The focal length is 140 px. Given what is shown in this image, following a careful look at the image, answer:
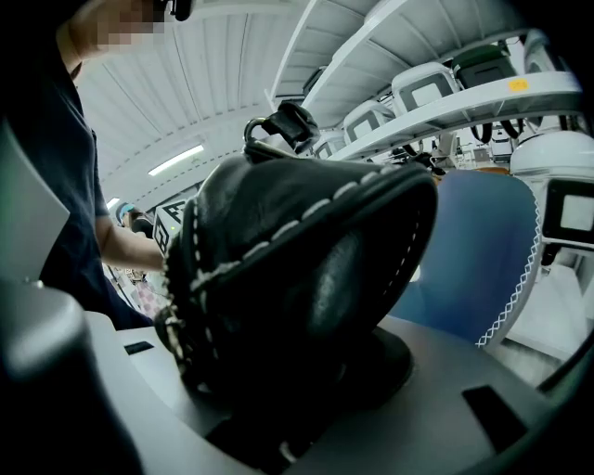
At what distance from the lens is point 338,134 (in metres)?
0.904

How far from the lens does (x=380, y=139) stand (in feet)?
1.570

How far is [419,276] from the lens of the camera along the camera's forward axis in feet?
1.420

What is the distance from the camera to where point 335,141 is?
3.024ft
